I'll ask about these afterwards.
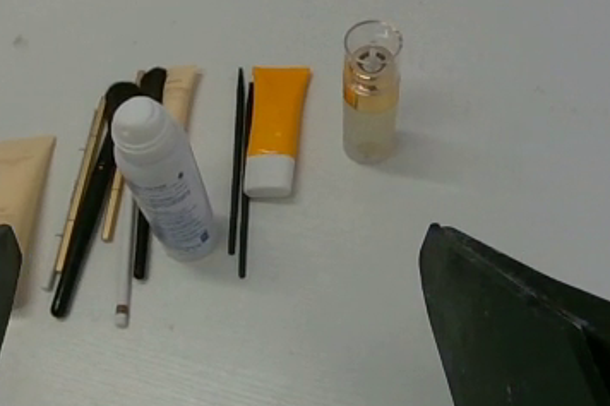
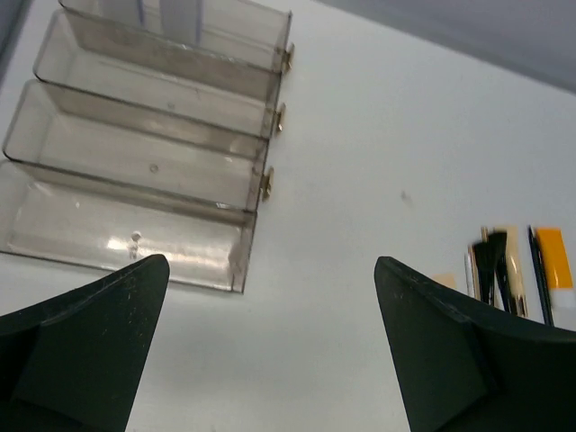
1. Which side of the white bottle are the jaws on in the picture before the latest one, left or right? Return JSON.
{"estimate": "right"}
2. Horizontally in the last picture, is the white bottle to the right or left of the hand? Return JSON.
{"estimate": "left"}
